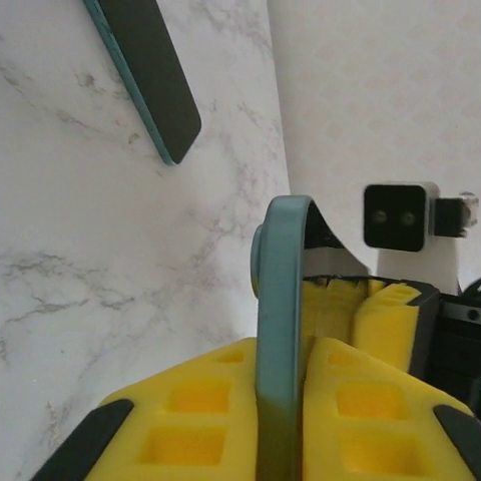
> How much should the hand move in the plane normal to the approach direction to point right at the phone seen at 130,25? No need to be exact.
left 10cm, up 7cm
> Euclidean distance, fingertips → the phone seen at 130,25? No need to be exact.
25cm
